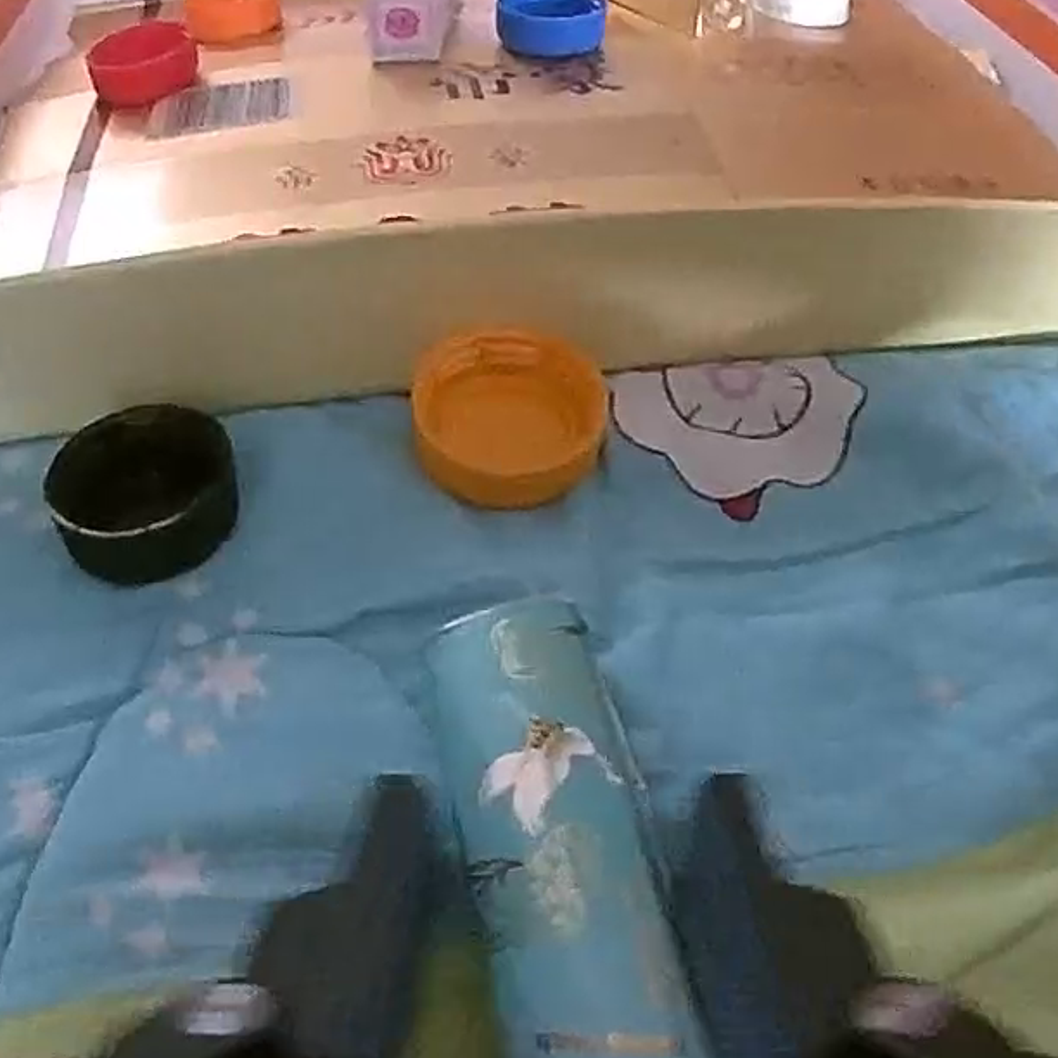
Query: For the orange cap at (510,415) and the blue flowered lighter at (579,882), which is farther from the camera?
Result: orange cap
Query: Width of the orange cap at (510,415) greater than 3 in? Reply YES or NO.
Result: NO
Query: Distance of the blue cap at (548,18) from the lens (inches)? No need to be exact. Number only.
Result: 11
Query: Who's closer to the camera, the red cap at (142,64) or the black cap at (142,493)?
Result: black cap
Query: which is nearer, the flat cardboard tray at (517,301) or the pink box at (410,4)
Result: flat cardboard tray
